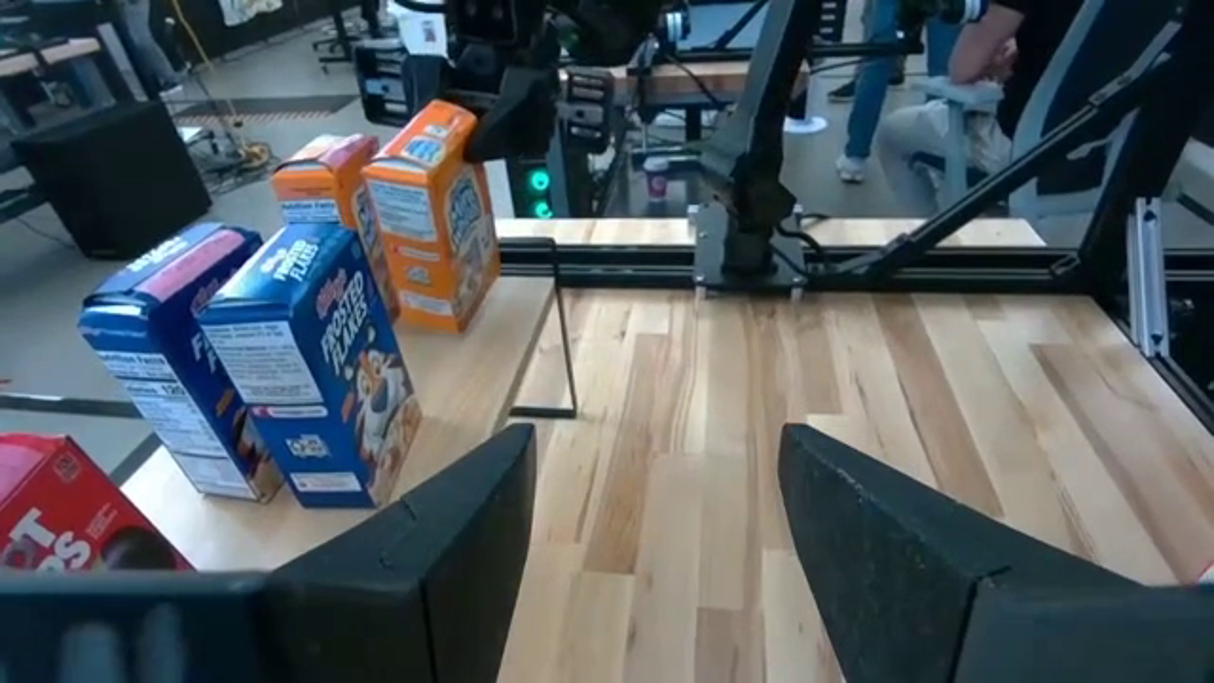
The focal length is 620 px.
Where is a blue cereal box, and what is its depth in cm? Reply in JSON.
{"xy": [296, 329], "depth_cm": 24.3}
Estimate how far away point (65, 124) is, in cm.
281.0
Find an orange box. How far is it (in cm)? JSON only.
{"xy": [317, 177], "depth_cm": 36.1}
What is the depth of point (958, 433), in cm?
51.6
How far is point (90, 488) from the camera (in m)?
0.192
